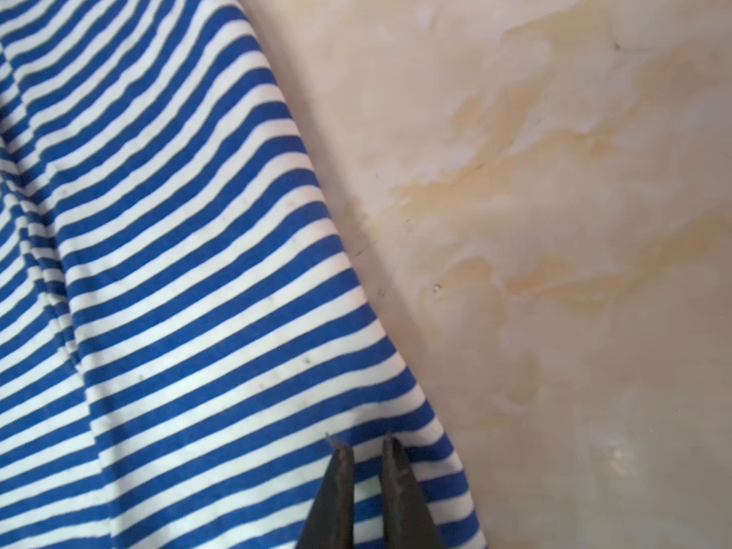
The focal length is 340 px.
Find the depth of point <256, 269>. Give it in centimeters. roughly 9.9 cm
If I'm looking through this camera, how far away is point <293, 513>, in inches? roughly 3.9 in
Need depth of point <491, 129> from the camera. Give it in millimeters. roughly 87 mm
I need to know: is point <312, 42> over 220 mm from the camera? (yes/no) no
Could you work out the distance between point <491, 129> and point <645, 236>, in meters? roughly 0.043 m
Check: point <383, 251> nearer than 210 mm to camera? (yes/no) yes
